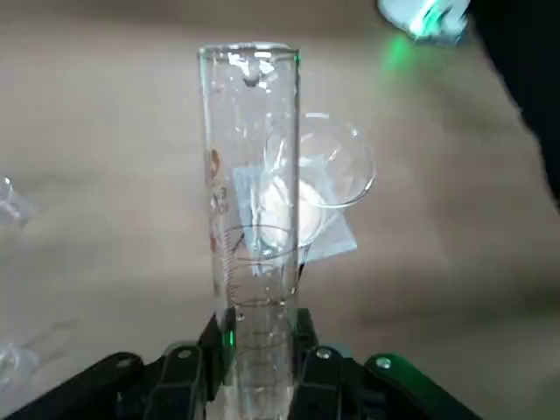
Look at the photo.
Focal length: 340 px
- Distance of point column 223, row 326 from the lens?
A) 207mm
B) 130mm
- B)
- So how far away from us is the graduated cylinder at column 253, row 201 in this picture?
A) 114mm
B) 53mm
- A)
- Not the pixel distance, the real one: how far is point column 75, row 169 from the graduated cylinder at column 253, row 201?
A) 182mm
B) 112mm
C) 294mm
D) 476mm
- D)
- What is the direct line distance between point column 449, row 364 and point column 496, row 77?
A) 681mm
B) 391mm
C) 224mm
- A)
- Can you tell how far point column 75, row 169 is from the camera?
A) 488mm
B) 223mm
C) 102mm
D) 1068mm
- A)
